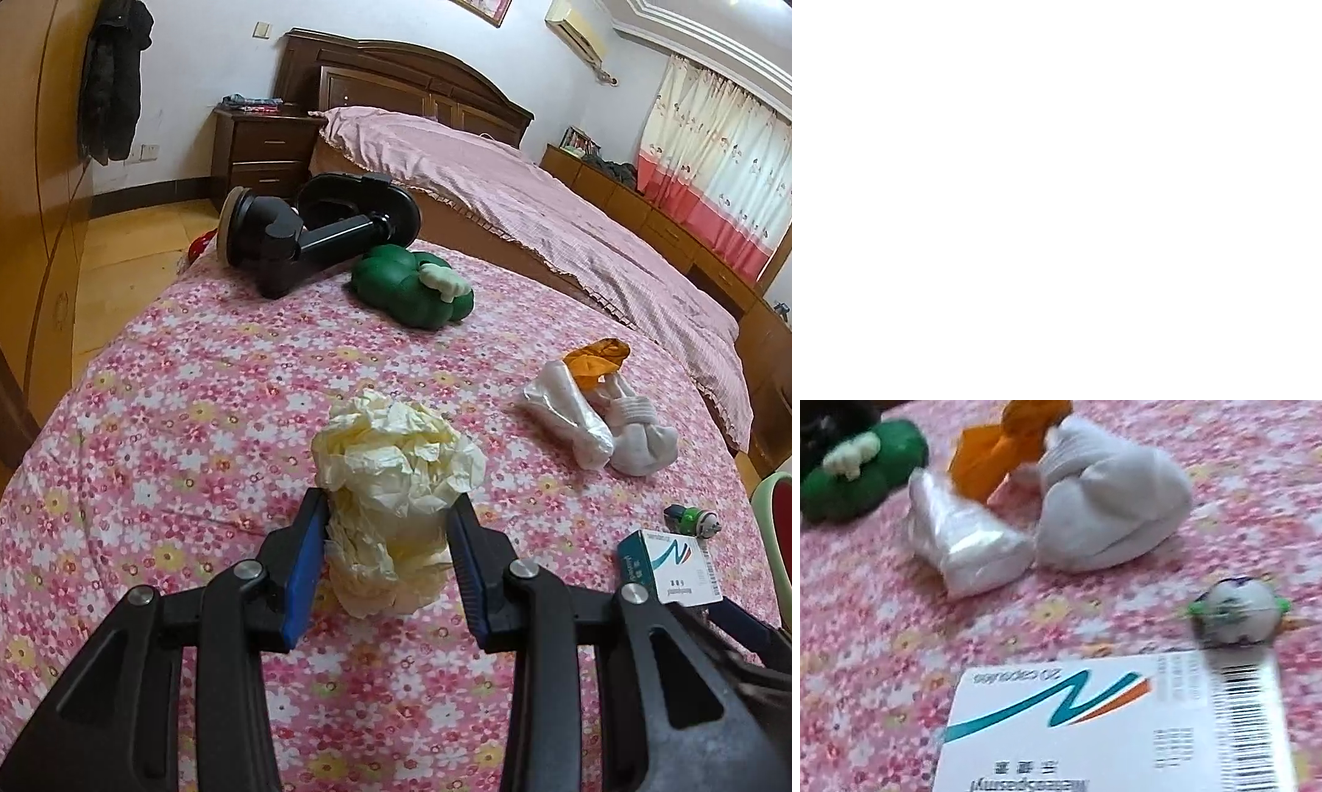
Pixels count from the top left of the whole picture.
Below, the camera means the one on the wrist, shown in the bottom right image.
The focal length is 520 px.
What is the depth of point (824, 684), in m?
0.193
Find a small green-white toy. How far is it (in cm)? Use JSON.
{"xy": [1239, 612], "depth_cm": 12.5}
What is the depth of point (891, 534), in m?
0.251
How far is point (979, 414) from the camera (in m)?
0.323
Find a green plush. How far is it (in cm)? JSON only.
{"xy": [870, 474], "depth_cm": 27.1}
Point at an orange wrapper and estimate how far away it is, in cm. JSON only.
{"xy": [1012, 427], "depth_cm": 20.9}
